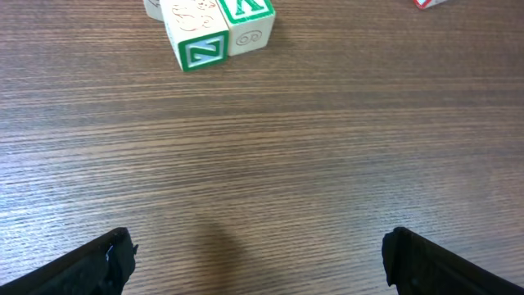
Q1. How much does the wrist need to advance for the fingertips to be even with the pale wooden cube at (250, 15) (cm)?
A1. 10.1 centimetres

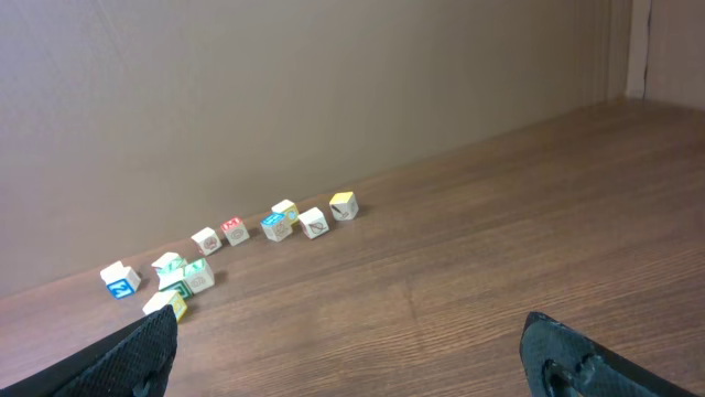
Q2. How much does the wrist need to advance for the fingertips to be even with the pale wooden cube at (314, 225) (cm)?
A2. 37.2 centimetres

